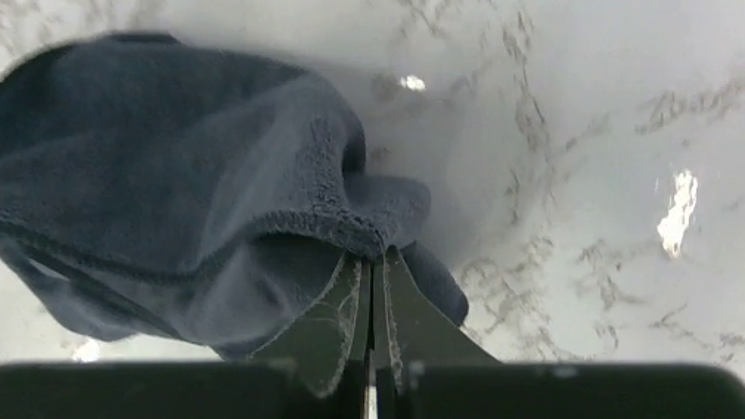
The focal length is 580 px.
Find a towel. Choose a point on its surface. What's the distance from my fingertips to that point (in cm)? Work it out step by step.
Where the fingertips would meet: at (373, 259), depth: about 14.9 cm
Towel: at (174, 191), depth: about 25.3 cm
Ahead = object depth - fingertip depth = 25.3 - 14.9 = 10.4 cm
Right of the fingertips: about -8.9 cm
Down from the fingertips: about -1.5 cm
Straight-line distance = sqrt(ahead^2 + right^2 + down^2) = sqrt(10.4^2 + (-8.9)^2 + (-1.5)^2) = 13.8 cm
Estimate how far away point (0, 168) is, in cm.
24.2
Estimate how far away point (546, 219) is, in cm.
23.9
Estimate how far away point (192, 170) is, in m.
0.257
